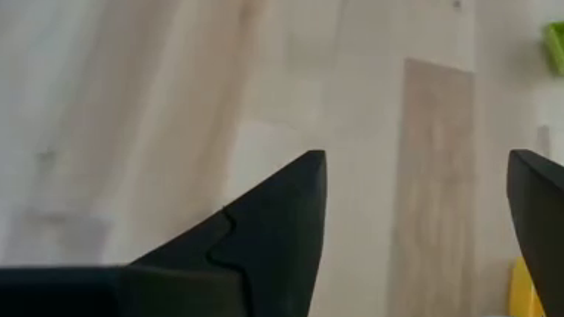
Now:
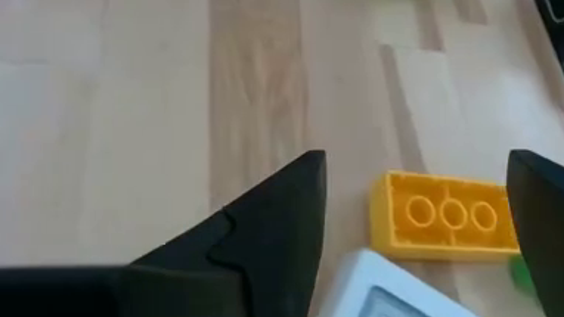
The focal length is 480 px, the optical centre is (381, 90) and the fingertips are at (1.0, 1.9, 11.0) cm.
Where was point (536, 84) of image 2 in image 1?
out of view
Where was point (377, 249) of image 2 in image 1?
out of view
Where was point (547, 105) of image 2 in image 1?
out of view
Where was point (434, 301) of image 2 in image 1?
out of view
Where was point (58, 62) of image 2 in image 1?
[296, 123]
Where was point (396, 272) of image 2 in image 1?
out of view
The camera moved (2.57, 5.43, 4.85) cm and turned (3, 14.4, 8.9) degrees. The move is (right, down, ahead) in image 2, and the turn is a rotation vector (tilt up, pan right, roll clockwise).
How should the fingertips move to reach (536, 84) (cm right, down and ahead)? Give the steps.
Same point in image 1: out of view, so can't triangulate
Depth ≈ 31.1 cm
Right of the camera = (x − centre x) × depth / focal length = (536 − 381) × 31.1 / 480 = 10.0 cm
Down from the camera = (y − centre y) × depth / focal length = (84 − 90) × 31.1 / 480 = -0.4 cm
Offset = (right, down, depth) − fingertips = (10.0, -0.4, 31.1) − (1.0, 1.9, 11.0) = (9.0, -2.3, 20.1) cm
Between the fingers? no
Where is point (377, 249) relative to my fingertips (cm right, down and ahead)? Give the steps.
Same point in image 1: out of view, so can't triangulate
Depth ≈ 19.7 cm
Right of the camera = (x − centre x) × depth / focal length = (377 − 381) × 19.7 / 480 = -0.2 cm
Down from the camera = (y − centre y) × depth / focal length = (249 − 90) × 19.7 / 480 = 6.5 cm
Offset = (right, down, depth) − fingertips = (-0.2, 6.5, 19.7) − (1.0, 1.9, 11.0) = (-1.2, 4.6, 8.7) cm
Between the fingers? no
